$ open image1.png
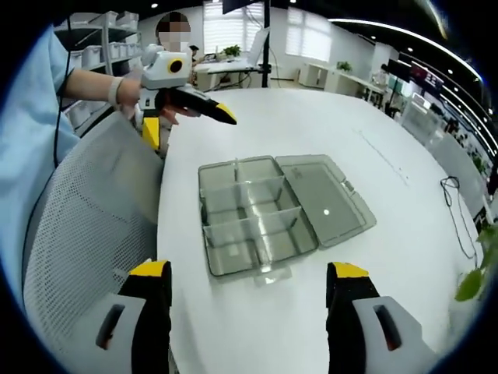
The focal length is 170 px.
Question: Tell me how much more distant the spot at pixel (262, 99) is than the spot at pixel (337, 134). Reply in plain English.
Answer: Depth-wise, the spot at pixel (262, 99) exceeds the spot at pixel (337, 134) by 17.3 centimetres.

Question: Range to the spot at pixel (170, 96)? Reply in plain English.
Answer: The distance between the lens and the spot at pixel (170, 96) is 22.4 centimetres.

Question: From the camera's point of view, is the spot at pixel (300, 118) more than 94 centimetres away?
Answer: no

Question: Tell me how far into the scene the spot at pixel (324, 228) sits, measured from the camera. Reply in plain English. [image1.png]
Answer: The estimated depth of the spot at pixel (324, 228) from the camera is 19.1 centimetres.

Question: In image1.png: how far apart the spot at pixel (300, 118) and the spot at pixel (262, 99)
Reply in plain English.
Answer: The distance separating the spot at pixel (300, 118) and the spot at pixel (262, 99) is roughly 20.9 centimetres.

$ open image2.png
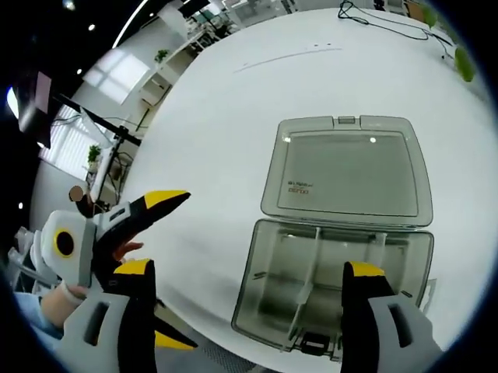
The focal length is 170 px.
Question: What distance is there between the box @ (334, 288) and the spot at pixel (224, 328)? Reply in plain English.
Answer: Straight-line distance, the box @ (334, 288) to the spot at pixel (224, 328): 15.1 centimetres.

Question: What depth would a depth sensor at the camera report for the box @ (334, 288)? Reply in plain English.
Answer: From the look of it, the box @ (334, 288) is 12.4 centimetres from the camera.

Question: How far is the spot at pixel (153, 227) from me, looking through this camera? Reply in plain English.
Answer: From the look of it, the spot at pixel (153, 227) is 30.8 centimetres from the camera.

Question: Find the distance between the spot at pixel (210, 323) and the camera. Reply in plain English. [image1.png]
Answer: The camera sees the spot at pixel (210, 323) at a depth of 13.8 centimetres.

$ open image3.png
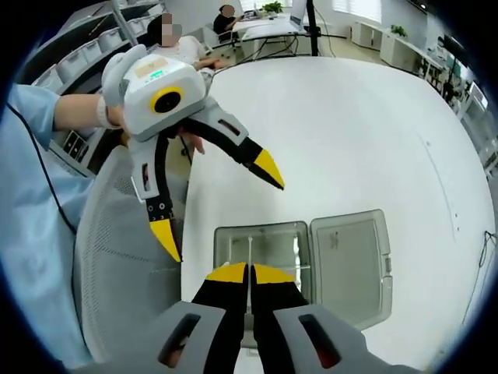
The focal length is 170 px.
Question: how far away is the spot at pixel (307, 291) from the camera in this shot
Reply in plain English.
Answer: The depth of the spot at pixel (307, 291) is 16.4 centimetres.

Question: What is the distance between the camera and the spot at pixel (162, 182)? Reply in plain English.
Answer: In this image, the depth of the spot at pixel (162, 182) is roughly 14.4 centimetres.

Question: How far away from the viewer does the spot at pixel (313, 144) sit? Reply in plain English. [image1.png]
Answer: Measured from the camera, the spot at pixel (313, 144) is 36.7 centimetres away.

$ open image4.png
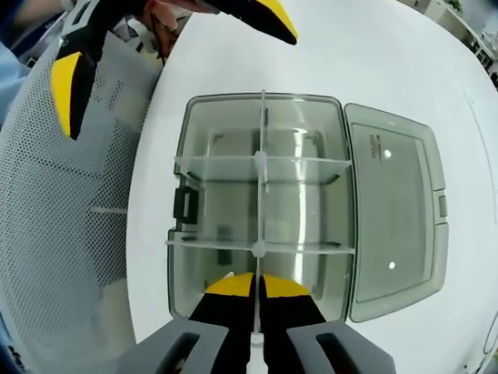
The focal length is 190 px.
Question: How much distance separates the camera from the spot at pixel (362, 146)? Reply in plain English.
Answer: The depth of the spot at pixel (362, 146) is 13.0 centimetres.

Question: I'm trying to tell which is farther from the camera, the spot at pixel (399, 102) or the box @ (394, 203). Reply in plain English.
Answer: Of the pair the spot at pixel (399, 102) and the box @ (394, 203), the one farther out is the spot at pixel (399, 102).

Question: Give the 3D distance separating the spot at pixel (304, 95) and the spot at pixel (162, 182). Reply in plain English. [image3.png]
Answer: A string stretched from the spot at pixel (304, 95) to the spot at pixel (162, 182) would measure 38.0 centimetres.

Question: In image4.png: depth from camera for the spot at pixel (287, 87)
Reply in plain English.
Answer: Measured from the camera, the spot at pixel (287, 87) is 18.0 centimetres away.

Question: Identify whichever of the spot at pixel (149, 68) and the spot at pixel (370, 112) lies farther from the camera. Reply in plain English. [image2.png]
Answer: Between the spot at pixel (370, 112) and the spot at pixel (149, 68), the one that lies farther from the camera is the spot at pixel (149, 68).

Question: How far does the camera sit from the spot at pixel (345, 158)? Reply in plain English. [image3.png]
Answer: The spot at pixel (345, 158) is at a depth of 25.4 centimetres.

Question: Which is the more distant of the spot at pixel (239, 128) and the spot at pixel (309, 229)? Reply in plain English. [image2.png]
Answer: Seen from the camera, of the spot at pixel (239, 128) and the spot at pixel (309, 229) the further one is the spot at pixel (239, 128).

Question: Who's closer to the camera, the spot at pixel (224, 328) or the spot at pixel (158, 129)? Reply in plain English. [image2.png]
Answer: Out of the spot at pixel (224, 328) and the spot at pixel (158, 129), closest to the camera is the spot at pixel (224, 328).

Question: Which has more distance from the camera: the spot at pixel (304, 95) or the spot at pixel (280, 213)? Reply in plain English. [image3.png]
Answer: When the spot at pixel (280, 213) and the spot at pixel (304, 95) are compared by camera distance, the farther is the spot at pixel (304, 95).

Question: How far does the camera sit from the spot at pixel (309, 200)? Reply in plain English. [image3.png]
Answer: Along the camera's viewing axis, the spot at pixel (309, 200) is 23.9 centimetres out.

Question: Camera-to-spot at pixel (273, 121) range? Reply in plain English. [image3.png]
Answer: Along the camera's viewing axis, the spot at pixel (273, 121) is 32.6 centimetres out.

